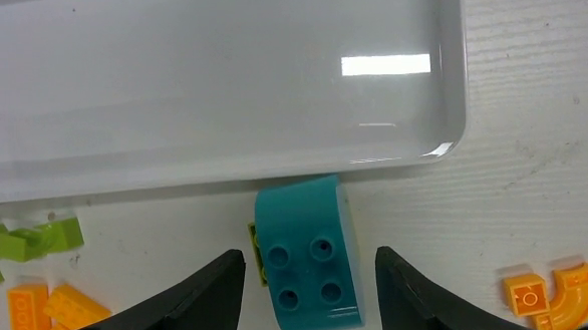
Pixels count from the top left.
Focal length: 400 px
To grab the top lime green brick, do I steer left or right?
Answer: left
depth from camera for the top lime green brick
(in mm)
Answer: 207
